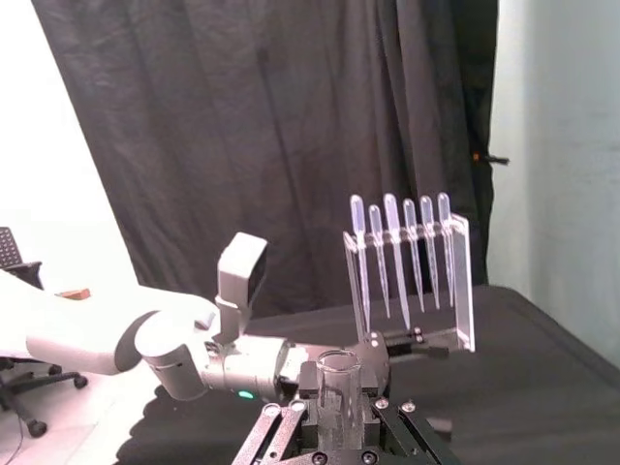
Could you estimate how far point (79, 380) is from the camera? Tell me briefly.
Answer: Looking through the camera, point (79, 380) is about 6.9 ft away.
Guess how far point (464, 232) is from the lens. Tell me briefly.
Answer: The depth at point (464, 232) is 1.6 ft.
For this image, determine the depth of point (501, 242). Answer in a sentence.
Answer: From the viewpoint of this photo, point (501, 242) is 4.5 ft away.
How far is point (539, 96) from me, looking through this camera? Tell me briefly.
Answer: Along the camera's viewing axis, point (539, 96) is 3.2 ft out.
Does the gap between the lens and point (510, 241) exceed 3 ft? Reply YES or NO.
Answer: YES
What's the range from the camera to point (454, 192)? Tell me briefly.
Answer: The distance between the lens and point (454, 192) is 2.6 ft.
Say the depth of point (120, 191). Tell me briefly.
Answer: The z-distance from the camera to point (120, 191) is 4.4 ft.
